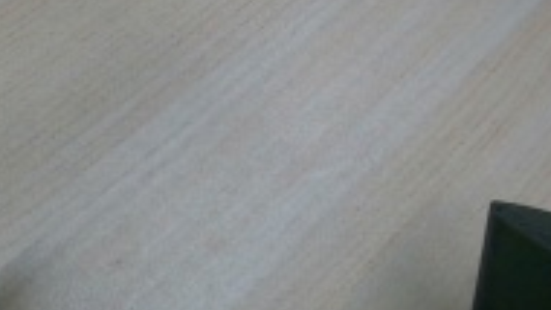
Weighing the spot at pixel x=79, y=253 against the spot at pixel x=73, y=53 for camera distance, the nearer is the spot at pixel x=79, y=253.
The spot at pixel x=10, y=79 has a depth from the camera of 12.5 centimeters.
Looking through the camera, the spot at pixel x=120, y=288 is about 10.7 centimeters away.
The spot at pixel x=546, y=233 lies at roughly 8.4 centimeters from the camera.
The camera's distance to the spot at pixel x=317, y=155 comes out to 12.6 centimeters.
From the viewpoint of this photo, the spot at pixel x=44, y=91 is 12.5 centimeters away.
